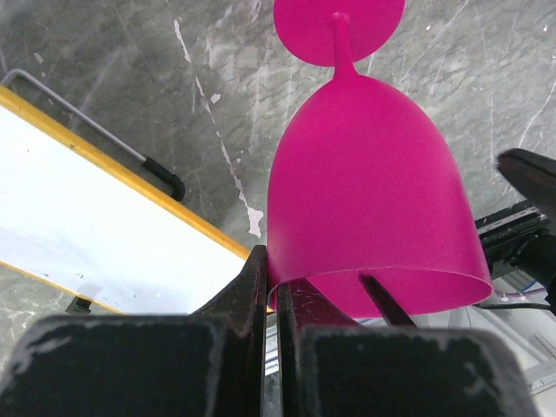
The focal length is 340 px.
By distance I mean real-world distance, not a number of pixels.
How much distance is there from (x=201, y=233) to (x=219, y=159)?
0.457ft

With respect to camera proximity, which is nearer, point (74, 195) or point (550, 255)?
point (74, 195)

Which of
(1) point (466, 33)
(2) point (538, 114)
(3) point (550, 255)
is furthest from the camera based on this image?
(3) point (550, 255)

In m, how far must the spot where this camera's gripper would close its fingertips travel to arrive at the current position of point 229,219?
0.206

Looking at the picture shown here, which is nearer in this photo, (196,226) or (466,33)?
(196,226)

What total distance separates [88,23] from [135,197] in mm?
158

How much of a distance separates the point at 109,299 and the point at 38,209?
13.5 cm

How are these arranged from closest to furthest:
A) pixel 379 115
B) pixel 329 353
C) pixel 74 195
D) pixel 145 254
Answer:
pixel 329 353 → pixel 379 115 → pixel 74 195 → pixel 145 254

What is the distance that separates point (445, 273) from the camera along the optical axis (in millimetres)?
137

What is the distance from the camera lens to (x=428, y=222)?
9.6 centimetres

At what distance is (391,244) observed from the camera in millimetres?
91

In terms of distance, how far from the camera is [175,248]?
0.682ft

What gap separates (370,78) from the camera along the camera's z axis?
13.6 centimetres

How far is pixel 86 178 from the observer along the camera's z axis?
166 millimetres

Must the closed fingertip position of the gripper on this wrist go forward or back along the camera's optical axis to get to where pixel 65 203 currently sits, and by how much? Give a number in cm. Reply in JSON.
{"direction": "forward", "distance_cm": 3.8}

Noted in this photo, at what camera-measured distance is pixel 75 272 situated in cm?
26.9

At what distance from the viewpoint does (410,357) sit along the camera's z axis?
32 millimetres

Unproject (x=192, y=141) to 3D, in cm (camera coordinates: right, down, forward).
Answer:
(-7.5, -6.1, 30.0)

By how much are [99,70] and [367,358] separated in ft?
0.959

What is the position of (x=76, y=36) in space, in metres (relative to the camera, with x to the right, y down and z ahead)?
(-0.144, -0.125, 0.243)

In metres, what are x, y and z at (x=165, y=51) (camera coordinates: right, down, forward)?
(-0.086, -0.123, 0.261)

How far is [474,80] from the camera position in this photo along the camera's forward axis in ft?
1.123

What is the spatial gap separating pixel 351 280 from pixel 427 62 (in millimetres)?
256

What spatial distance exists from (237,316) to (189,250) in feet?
0.454

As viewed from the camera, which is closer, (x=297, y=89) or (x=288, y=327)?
(x=288, y=327)

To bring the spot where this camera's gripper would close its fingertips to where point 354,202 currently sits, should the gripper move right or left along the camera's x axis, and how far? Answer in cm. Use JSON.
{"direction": "right", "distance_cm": 2.1}

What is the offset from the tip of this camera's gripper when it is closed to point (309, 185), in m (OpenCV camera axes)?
(0.009, -0.027, -0.040)
